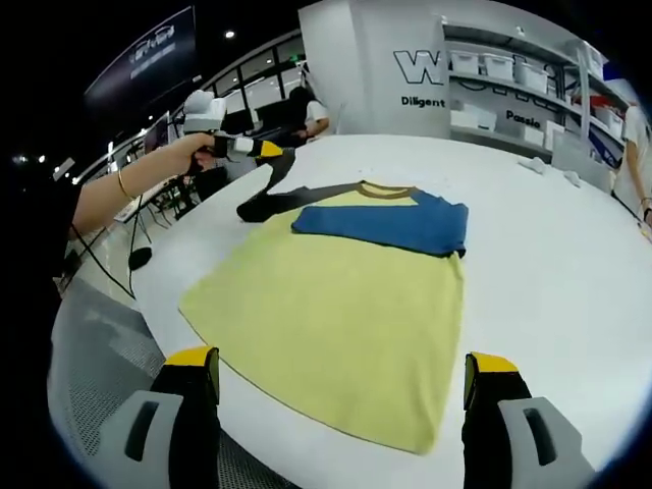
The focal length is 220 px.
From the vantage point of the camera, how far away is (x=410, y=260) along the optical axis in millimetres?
273

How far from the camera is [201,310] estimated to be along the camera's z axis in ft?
0.84

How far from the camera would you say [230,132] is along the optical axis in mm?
2245

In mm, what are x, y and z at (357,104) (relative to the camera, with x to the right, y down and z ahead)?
(226, -1758, 2058)

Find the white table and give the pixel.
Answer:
(550, 265)

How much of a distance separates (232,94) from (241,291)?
492.9 cm

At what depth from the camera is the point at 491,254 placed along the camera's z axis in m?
0.26

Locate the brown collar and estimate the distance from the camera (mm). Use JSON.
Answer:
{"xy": [385, 191], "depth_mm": 433}

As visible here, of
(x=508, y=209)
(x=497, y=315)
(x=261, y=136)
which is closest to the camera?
(x=497, y=315)

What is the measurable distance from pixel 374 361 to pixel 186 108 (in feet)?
1.37

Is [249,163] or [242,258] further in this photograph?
[249,163]

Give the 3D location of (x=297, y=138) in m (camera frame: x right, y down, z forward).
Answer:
(-0.421, -1.244, 2.019)

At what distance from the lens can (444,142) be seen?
796 mm

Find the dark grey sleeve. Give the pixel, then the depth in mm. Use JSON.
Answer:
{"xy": [290, 196], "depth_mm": 485}

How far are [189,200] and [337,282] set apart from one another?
2.902 ft

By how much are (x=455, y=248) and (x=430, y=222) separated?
78mm

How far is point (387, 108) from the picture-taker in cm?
214.0

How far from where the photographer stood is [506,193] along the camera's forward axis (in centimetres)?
38.9

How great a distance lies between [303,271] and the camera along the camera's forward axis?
0.29 metres

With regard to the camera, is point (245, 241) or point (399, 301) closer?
point (399, 301)
